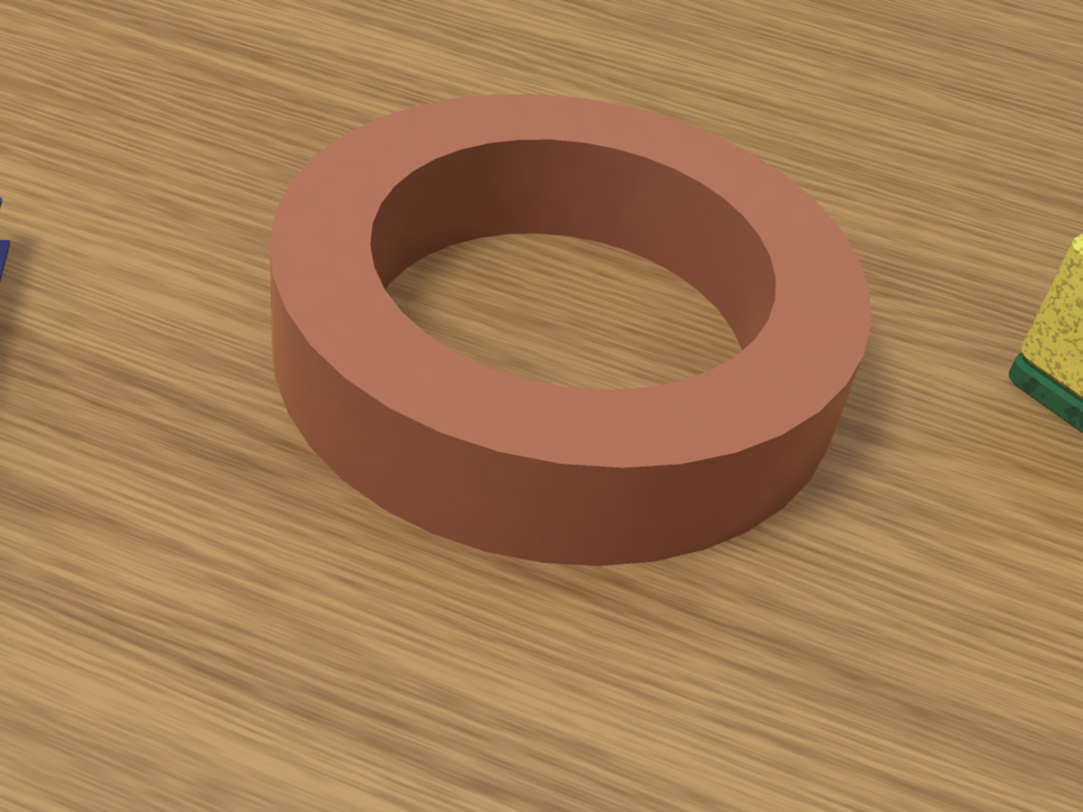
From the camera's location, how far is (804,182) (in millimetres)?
320

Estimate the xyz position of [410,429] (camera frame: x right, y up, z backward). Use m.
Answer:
(-0.021, -0.004, -0.212)

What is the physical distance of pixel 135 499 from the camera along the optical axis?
0.223m

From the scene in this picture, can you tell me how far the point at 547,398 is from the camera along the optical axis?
0.218 meters

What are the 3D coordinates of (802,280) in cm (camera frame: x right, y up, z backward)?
(4.9, 2.4, -25.0)

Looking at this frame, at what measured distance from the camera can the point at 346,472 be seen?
230 mm

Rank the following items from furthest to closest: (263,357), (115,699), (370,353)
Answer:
(263,357)
(370,353)
(115,699)

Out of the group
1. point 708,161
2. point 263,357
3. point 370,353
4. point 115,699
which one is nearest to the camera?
point 115,699

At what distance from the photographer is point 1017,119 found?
0.356m

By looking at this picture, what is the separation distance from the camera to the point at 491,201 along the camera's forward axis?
0.282m

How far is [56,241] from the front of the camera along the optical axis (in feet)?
0.885

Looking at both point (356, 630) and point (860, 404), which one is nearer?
point (356, 630)

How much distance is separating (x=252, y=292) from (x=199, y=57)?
0.093 m

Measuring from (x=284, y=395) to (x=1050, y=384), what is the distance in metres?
0.151

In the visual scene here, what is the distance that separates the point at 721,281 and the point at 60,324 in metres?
0.131

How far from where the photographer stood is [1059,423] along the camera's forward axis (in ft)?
0.875

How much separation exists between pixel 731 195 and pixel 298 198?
0.086 metres

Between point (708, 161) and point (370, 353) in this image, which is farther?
point (708, 161)

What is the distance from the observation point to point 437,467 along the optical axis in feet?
0.704

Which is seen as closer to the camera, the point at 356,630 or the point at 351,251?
the point at 356,630

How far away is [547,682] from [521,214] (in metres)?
0.117

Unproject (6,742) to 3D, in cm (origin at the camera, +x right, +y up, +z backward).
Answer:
(-7.5, -4.8, -18.8)
